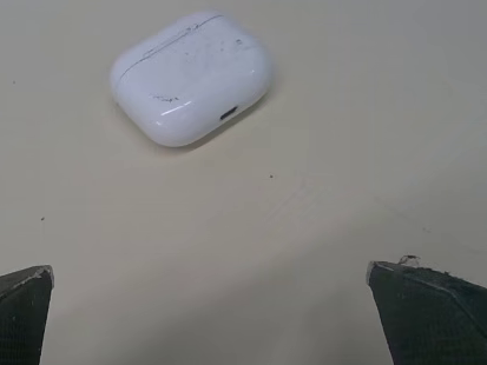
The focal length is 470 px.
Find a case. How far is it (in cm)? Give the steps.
Location: (193, 74)
Edge pixels: (129, 117), (253, 36)
Apparent size = √((253 − 129)² + (117 − 36)²) = 148 px
True size ≈ 5.0 cm
Distance from the camera = focal length × true size / apparent size = 470 × 5.0 / 148 = 15.9 cm
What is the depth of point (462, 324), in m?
0.07
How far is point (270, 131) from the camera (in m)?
0.16
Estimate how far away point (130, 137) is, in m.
0.16
